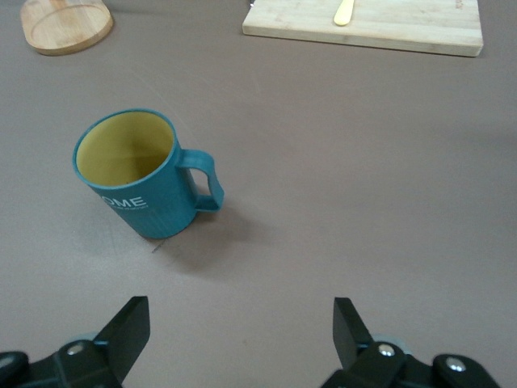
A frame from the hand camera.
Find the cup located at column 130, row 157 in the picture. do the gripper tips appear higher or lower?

lower

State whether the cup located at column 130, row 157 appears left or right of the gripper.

left

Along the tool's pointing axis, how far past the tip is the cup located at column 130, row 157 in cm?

around 14.7 centimeters

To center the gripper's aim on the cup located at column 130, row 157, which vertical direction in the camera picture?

up

